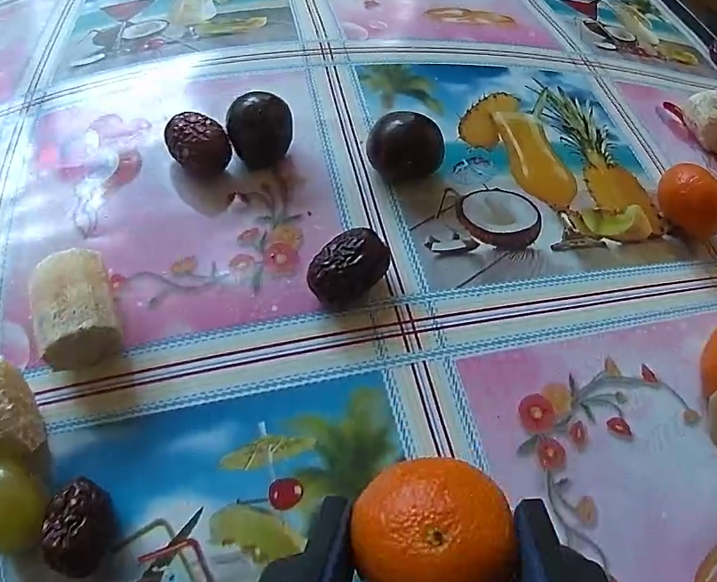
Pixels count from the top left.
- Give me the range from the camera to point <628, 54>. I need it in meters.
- Approximately 0.291 meters
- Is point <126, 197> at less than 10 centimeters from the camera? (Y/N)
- N
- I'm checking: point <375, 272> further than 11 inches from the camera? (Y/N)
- N
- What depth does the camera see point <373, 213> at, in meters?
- Approximately 0.192 meters
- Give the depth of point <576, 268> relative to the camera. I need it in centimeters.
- Approximately 18.8 centimeters
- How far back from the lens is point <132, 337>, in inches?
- Approximately 6.2 inches
